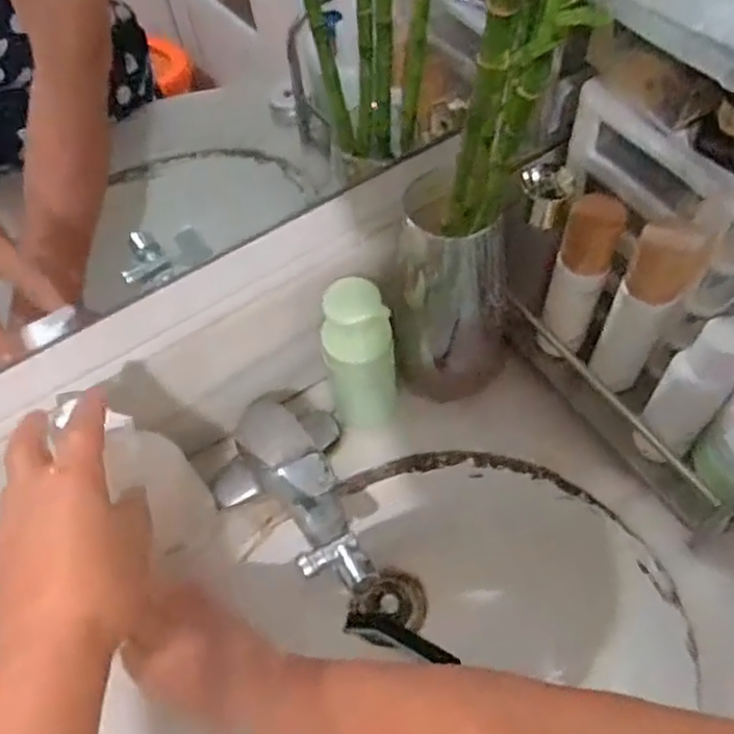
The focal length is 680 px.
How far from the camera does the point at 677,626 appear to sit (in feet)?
1.815

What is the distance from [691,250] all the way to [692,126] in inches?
3.23

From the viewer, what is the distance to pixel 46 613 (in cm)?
28.8

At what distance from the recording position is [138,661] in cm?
49.5

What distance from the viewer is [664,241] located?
475mm

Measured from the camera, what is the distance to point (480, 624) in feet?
2.293

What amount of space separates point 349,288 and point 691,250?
9.47 inches

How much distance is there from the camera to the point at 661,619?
569mm

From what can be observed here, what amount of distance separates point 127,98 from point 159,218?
161 mm

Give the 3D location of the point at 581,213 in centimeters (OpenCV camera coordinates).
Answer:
(15.9, -11.3, 50.4)

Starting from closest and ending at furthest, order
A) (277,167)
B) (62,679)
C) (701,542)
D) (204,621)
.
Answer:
(62,679) → (204,621) → (701,542) → (277,167)

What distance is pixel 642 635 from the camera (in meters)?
0.592

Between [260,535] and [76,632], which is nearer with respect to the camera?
[76,632]

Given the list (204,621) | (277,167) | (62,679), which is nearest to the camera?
(62,679)

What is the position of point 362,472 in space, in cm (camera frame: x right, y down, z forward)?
(-0.4, 9.6, 62.6)

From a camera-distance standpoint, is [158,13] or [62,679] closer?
[62,679]

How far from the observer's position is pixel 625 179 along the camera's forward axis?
50.0 cm

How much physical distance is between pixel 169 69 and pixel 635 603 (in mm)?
1899

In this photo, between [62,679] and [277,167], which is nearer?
[62,679]

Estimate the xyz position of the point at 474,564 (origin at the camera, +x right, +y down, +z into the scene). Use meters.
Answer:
(0.110, 0.203, 0.706)

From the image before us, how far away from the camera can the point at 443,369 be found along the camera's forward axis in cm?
60.7

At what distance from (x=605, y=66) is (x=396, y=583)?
0.519 meters

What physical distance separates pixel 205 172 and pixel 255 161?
70mm
